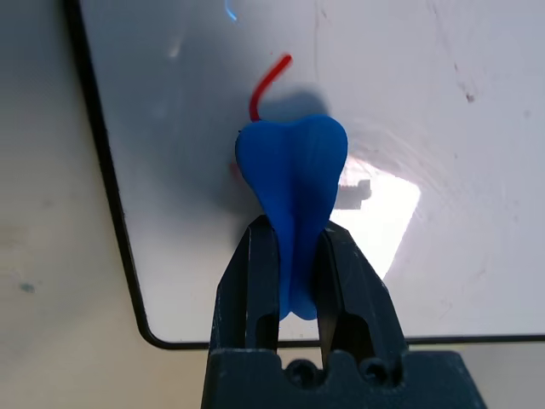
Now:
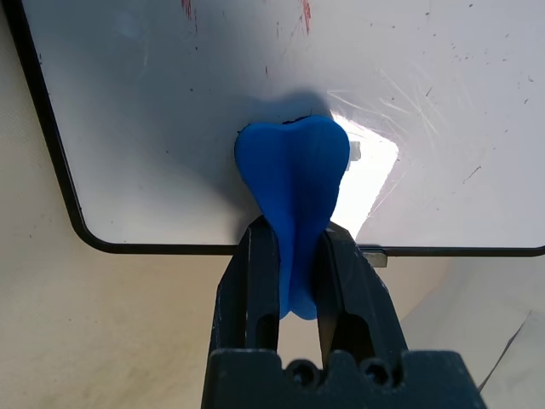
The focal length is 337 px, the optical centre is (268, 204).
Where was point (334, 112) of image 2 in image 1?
[353, 236]
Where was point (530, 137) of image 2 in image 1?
[525, 246]
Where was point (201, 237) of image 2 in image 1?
hidden
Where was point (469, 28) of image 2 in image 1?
[459, 172]
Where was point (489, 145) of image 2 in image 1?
[489, 253]
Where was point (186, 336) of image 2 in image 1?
out of view
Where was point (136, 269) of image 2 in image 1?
[187, 362]
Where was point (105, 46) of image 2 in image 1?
[174, 200]
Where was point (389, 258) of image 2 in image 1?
[411, 346]
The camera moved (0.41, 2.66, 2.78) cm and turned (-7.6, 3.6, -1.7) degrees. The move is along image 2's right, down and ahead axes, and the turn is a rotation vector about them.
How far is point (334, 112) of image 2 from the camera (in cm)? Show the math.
Same point in image 1: (353, 236)
Lens distortion: small
Without the rotation = (353, 236) rotated by (7.6, -3.6, 1.7) degrees = (330, 193)
Disparity in y = 193 - 112 = 81 px
Pixels from centre = 193 - 204 = -11 px
Depth = (focal length * move down - pixels from centre * move ahead) / disparity = (337 * 2.66 - (-11) * 2.78) / 81 = (896.42 - (-30.58)) / 81 = 927 / 81 = 11.4 cm
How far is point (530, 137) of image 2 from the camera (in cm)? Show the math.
Same point in image 1: (525, 246)
Lens distortion: small
Without the rotation = (525, 246) rotated by (7.6, -3.6, 1.7) degrees = (490, 207)
Disparity in y = 207 - 137 = 70 px
Pixels from centre = 207 - 204 = 3 px
Depth = (focal length * move down - pixels from centre * move ahead) / disparity = (337 * 2.66 - 3 * 2.78) / 70 = (896.42 - 8.34) / 70 = 888.08 / 70 = 12.7 cm
